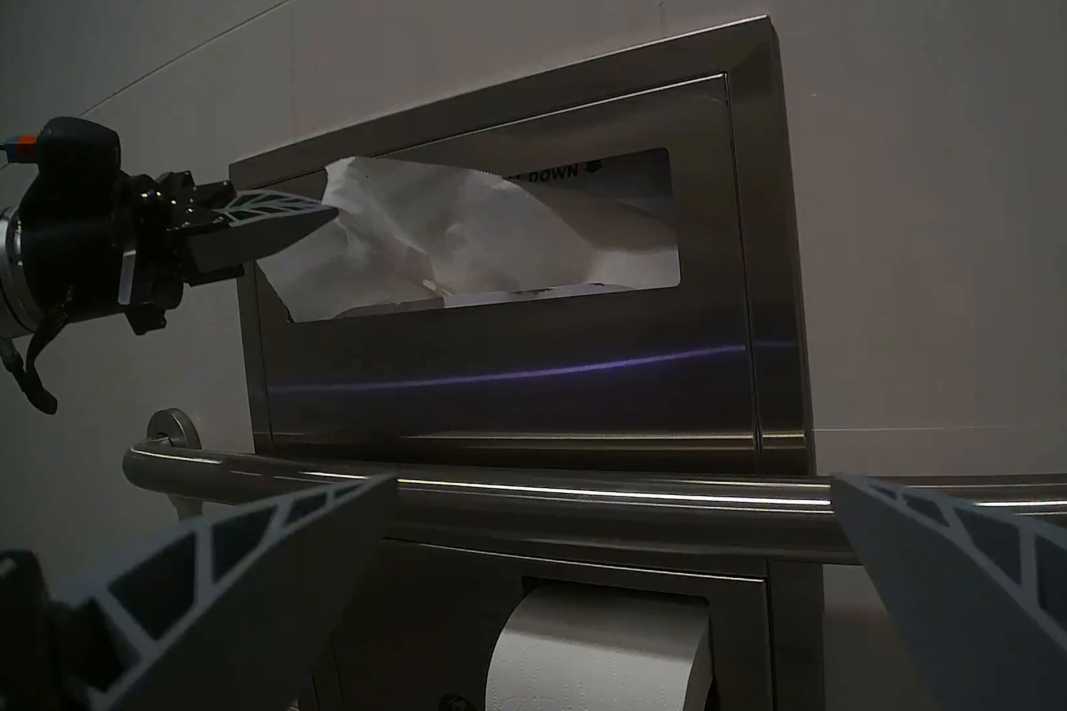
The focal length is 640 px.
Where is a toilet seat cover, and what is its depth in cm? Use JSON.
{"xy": [441, 238], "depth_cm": 40.8}
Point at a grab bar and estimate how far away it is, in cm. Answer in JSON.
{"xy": [696, 498], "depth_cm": 29.0}
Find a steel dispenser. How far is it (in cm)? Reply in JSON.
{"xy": [532, 375], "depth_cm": 39.5}
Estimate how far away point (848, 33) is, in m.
0.312
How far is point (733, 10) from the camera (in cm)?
33.5
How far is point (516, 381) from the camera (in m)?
0.400
